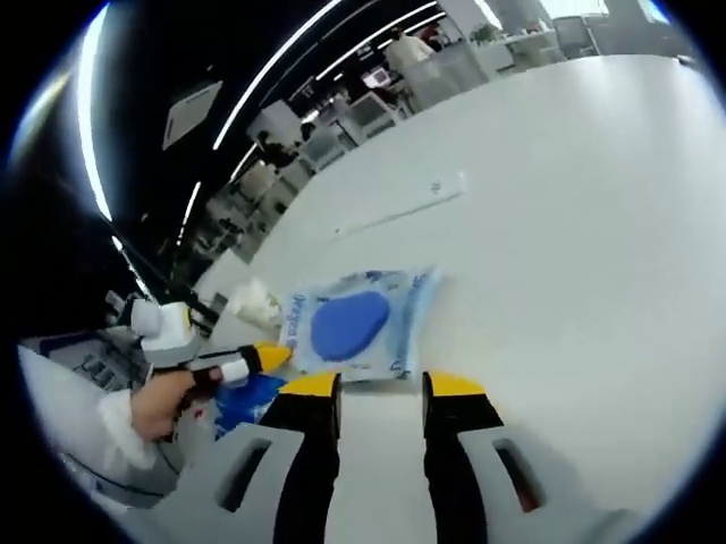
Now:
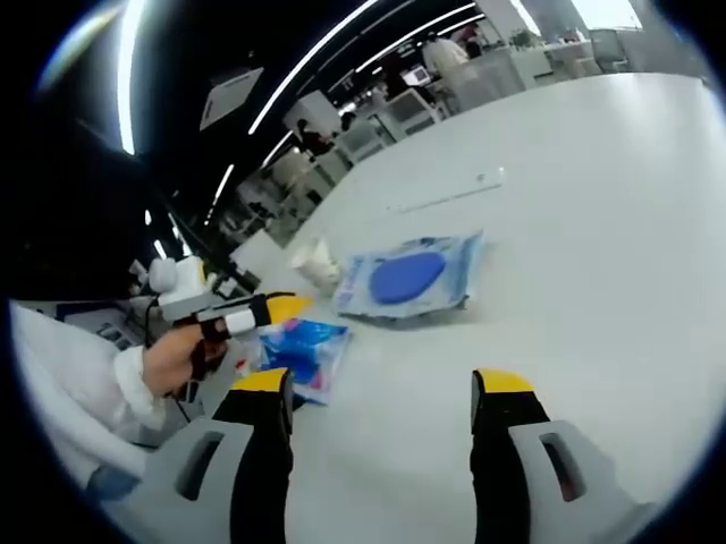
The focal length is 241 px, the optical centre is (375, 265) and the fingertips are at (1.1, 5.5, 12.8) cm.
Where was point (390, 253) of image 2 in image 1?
[333, 290]
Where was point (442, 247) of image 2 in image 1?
[389, 286]
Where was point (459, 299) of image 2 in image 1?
[401, 371]
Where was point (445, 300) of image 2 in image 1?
[386, 367]
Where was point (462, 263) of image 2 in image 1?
[406, 316]
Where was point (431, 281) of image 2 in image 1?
[374, 334]
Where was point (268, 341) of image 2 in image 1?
[218, 397]
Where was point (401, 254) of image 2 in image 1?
[345, 292]
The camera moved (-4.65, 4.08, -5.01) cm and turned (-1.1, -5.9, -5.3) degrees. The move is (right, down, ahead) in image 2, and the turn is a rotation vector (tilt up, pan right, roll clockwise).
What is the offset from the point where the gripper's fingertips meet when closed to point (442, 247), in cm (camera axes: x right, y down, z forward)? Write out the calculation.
Match in image 1: (389, 286)
Lens distortion: small
Without the rotation = (389, 286) rotated by (1.1, 5.9, 5.3) degrees = (412, 284)
Disparity in y = 284 - 247 = 37 px
Pixels from centre = 284 - 265 = 19 px
Depth = (focal length × move down - pixels from centre × move ahead) / disparity = (241 × 4.08 - 19 × (-5.01)) / 37 = (983.28 - (-95.19)) / 37 = 1078.47 / 37 = 29.1 cm
Right of the camera ≈ 8.4 cm
Down from the camera ≈ -2.3 cm
From the fingertips = (right, down, depth) - fingertips = (8.4, -2.3, 29.1) - (1.1, 5.5, 12.8) = (7.3, -7.8, 16.3) cm
Between the fingers? no
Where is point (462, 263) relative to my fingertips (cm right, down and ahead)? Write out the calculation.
Match in image 1: (406, 316)
Lens distortion: small
Without the rotation = (406, 316) rotated by (1.1, 5.9, 5.3) degrees = (427, 316)
Disparity in y = 316 - 263 = 53 px
Pixels from centre = 316 - 265 = 51 px
Depth = (focal length × move down - pixels from centre × move ahead) / disparity = (241 × 4.08 - 51 × (-5.01)) / 53 = (983.28 - (-255.51)) / 53 = 1238.79 / 53 = 23.4 cm
Right of the camera ≈ 8.8 cm
Down from the camera ≈ -0.2 cm
From the fingertips = (right, down, depth) - fingertips = (8.8, -0.2, 23.4) - (1.1, 5.5, 12.8) = (7.7, -5.7, 10.6) cm
Between the fingers? no
